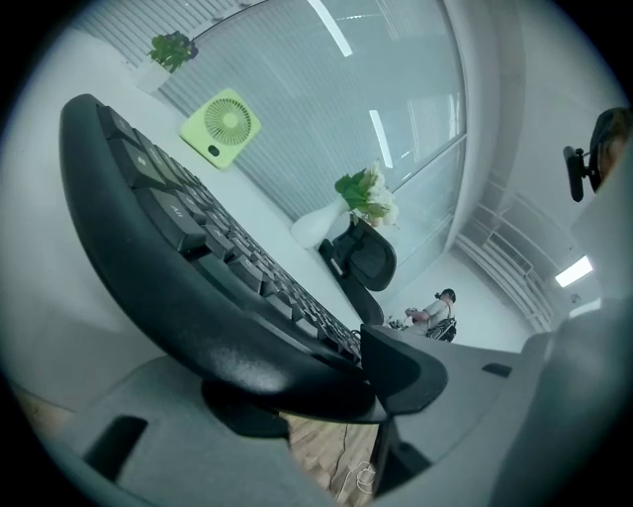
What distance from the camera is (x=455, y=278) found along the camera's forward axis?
1.927 metres

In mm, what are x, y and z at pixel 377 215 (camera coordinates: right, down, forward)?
(172, -113, 420)

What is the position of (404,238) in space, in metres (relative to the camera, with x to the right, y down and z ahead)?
(0.762, -0.138, 1.236)

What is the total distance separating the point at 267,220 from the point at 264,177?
269mm

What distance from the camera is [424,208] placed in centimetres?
109.6

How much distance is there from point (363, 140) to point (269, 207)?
1.662 feet

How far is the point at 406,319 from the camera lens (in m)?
2.037

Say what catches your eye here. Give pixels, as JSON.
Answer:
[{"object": "keyboard", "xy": [188, 267]}]

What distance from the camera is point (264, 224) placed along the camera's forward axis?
31.5 centimetres

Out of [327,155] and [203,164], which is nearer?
[203,164]

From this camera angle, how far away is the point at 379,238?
45.2 cm

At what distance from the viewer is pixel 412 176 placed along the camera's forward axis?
2.628 feet

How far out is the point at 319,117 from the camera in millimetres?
431

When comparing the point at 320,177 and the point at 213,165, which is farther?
the point at 320,177

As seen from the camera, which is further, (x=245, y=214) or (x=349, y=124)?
(x=349, y=124)

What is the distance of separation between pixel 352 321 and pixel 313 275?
171 millimetres

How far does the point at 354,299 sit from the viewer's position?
0.521 metres

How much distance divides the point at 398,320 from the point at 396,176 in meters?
2.166
